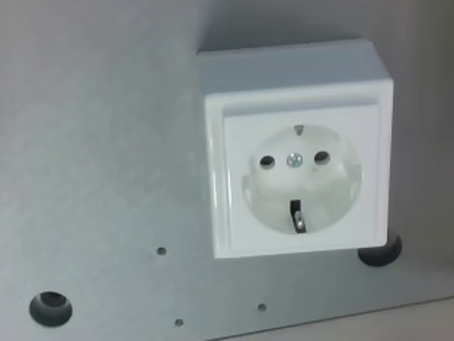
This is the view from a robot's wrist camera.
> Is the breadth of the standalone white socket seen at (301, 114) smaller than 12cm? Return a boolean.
True
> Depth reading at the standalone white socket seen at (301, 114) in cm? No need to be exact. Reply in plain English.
About 28cm.
